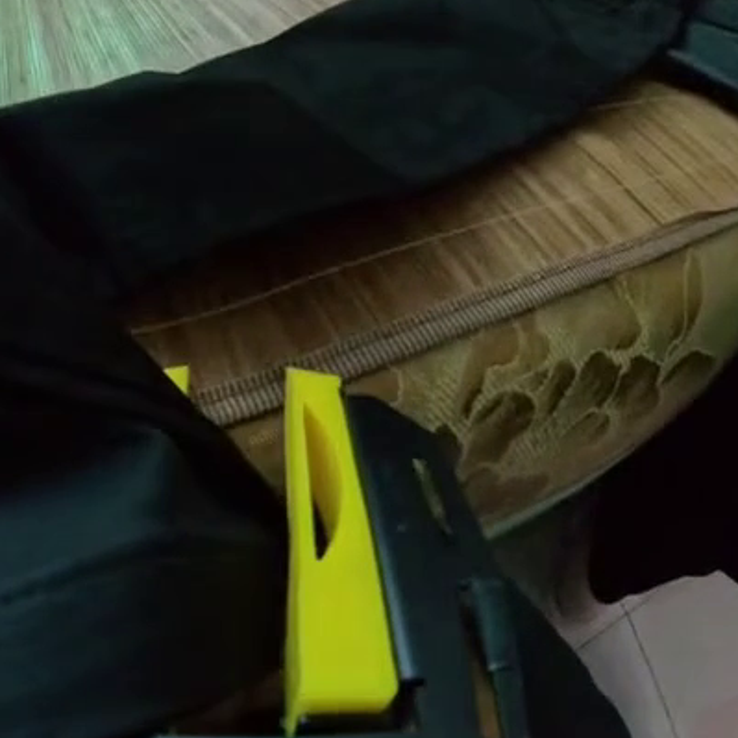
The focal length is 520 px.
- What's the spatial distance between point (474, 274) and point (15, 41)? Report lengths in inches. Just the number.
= 19.4
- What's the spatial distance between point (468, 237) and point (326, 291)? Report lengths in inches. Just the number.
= 3.3
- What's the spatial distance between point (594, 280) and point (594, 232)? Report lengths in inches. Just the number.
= 1.3
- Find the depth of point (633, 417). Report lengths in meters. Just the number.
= 0.338
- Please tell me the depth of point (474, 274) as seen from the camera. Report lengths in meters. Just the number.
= 0.257
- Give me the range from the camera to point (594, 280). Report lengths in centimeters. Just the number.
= 27.5
